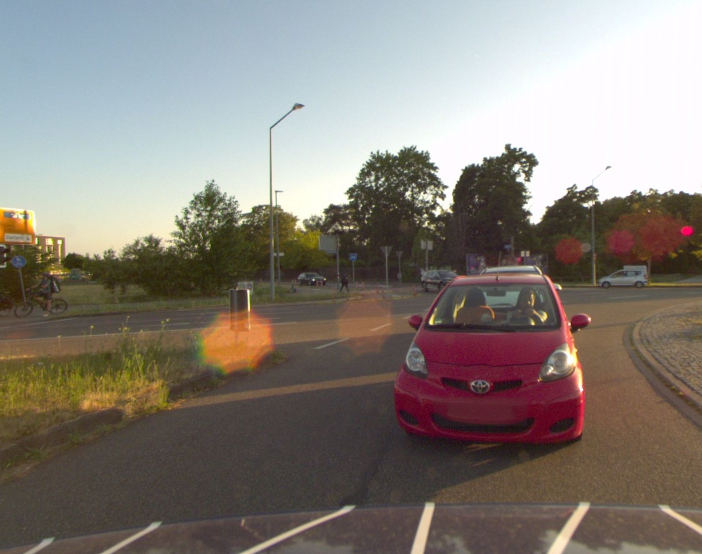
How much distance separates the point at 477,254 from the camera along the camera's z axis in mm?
50635

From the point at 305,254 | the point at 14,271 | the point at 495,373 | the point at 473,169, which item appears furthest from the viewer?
the point at 305,254

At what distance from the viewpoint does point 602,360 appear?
23.9 feet

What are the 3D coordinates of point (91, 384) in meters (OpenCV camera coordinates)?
(-3.35, 1.43, 6.81)

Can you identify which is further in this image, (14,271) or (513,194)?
(513,194)

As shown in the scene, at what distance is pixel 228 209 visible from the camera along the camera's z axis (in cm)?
3243

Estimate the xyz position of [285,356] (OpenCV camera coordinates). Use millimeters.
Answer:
(-1215, 1595, 9613)

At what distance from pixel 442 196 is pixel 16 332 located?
59784 mm

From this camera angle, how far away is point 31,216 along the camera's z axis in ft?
76.3

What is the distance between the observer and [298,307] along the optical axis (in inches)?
911

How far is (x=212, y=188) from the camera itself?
1270 inches

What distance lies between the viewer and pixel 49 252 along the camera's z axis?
30.4 meters

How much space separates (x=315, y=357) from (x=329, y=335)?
3147mm

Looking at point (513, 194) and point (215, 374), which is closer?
point (215, 374)

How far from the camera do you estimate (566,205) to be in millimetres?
64465

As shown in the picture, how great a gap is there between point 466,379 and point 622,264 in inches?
3090

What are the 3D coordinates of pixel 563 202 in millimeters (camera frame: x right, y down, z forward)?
(33426, -11657, 66513)

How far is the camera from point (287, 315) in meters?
19.1

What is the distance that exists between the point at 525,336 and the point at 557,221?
66.7 m

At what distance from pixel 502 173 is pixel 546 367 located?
4979 centimetres

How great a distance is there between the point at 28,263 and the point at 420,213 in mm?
51115

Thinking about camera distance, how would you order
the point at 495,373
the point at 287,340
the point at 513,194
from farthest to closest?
the point at 513,194 > the point at 287,340 > the point at 495,373

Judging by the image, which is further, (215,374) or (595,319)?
(595,319)
